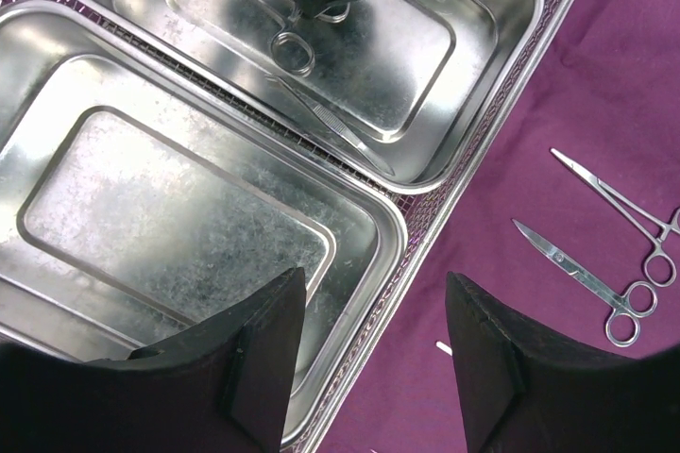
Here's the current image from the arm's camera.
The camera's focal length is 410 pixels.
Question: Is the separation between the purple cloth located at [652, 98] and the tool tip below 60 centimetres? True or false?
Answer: true

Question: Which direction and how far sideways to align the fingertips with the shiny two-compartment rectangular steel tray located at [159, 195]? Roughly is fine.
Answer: left 13 centimetres

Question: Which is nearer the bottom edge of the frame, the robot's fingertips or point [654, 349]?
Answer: point [654, 349]

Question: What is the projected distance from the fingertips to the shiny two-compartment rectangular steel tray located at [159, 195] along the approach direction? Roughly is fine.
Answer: 10 centimetres

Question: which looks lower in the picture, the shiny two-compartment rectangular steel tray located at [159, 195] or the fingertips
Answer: the fingertips

